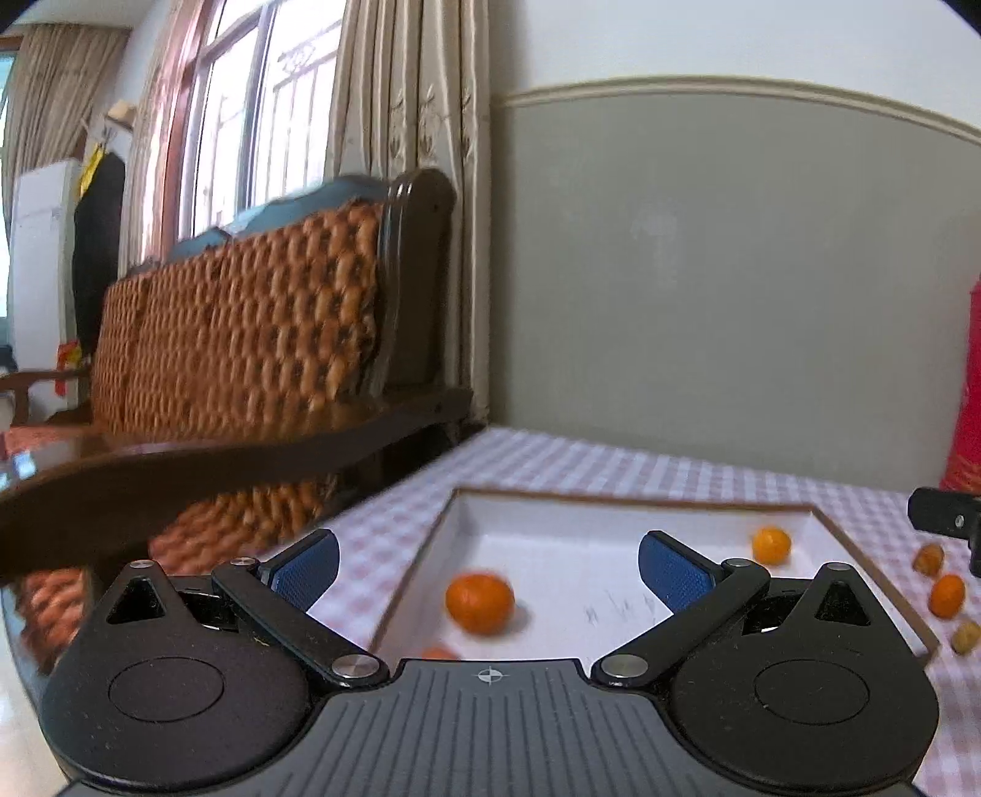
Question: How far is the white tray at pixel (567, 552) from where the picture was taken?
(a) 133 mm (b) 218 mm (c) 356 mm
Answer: c

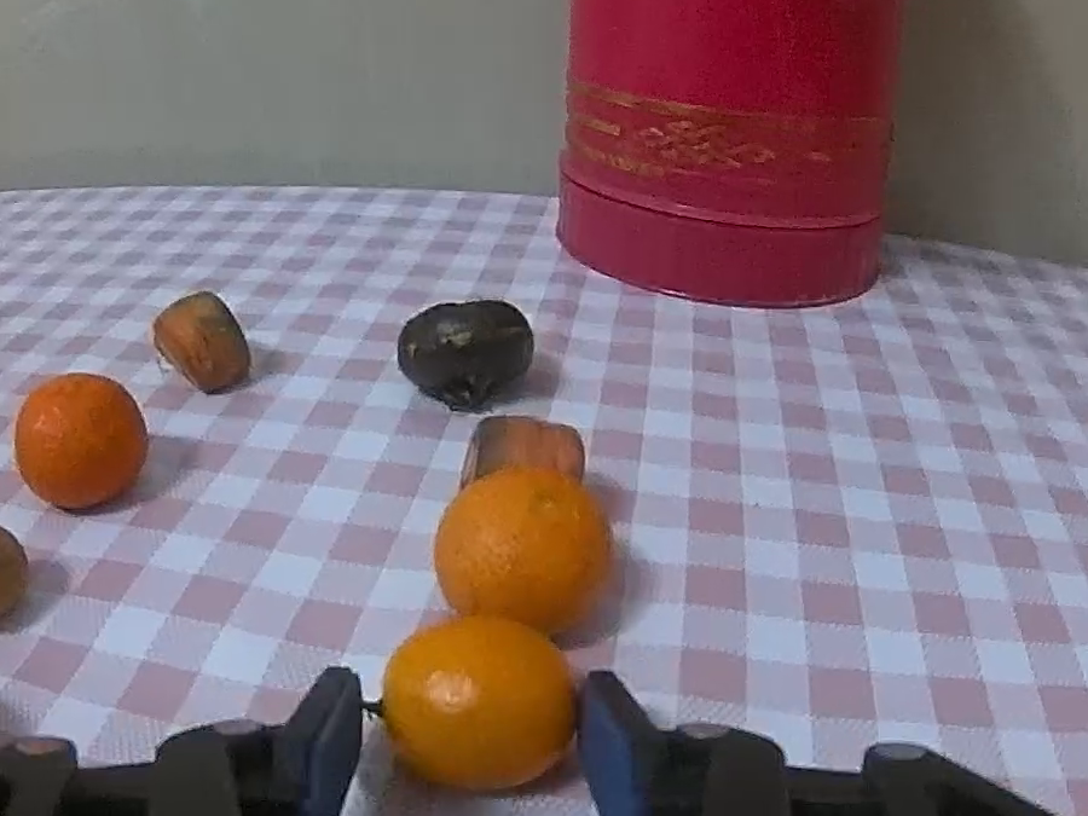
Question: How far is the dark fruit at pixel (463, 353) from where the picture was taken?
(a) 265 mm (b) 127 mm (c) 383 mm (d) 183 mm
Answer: a

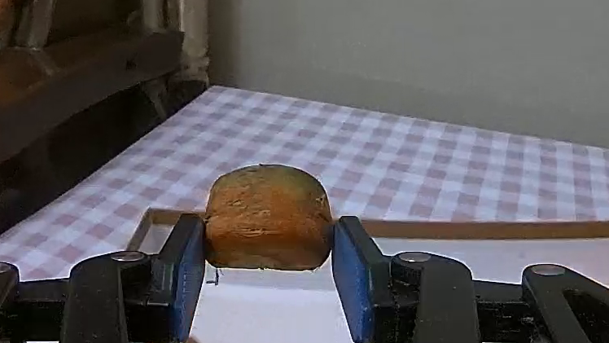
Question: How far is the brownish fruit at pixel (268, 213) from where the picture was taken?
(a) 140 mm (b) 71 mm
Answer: a

